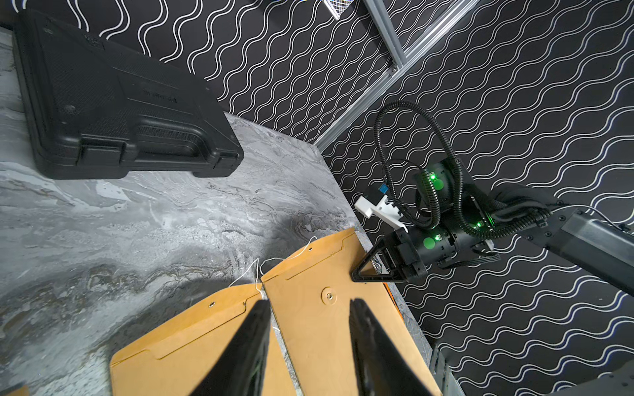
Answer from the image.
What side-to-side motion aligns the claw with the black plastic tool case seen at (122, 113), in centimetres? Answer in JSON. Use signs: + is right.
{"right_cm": -21.3}

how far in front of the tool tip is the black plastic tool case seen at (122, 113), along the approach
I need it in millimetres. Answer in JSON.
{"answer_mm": 195}

